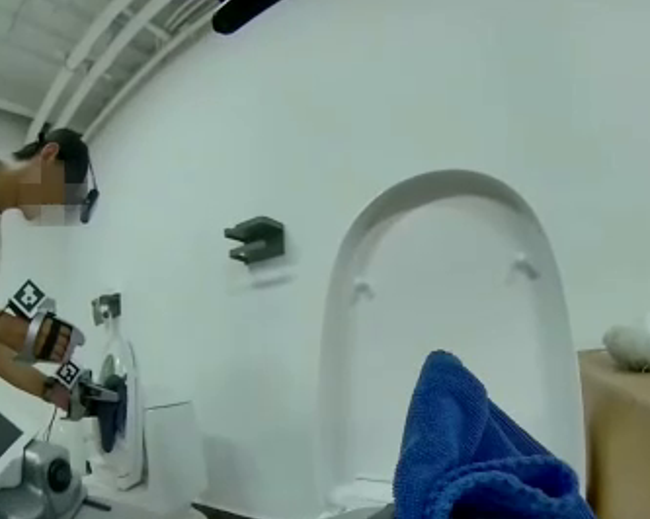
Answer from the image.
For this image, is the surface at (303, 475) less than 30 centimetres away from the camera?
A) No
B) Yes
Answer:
A) No
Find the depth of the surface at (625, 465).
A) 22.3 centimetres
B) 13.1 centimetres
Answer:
B) 13.1 centimetres
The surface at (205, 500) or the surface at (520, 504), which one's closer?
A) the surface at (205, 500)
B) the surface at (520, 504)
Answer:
B) the surface at (520, 504)
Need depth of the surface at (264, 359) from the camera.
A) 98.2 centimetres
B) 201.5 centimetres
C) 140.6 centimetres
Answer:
A) 98.2 centimetres
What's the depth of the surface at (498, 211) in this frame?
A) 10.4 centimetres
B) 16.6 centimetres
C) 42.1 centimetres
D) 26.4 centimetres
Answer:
C) 42.1 centimetres
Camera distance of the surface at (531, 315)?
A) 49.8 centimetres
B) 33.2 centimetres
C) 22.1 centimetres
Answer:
B) 33.2 centimetres
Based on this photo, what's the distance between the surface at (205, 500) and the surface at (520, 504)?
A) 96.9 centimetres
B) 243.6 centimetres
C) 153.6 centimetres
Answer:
C) 153.6 centimetres
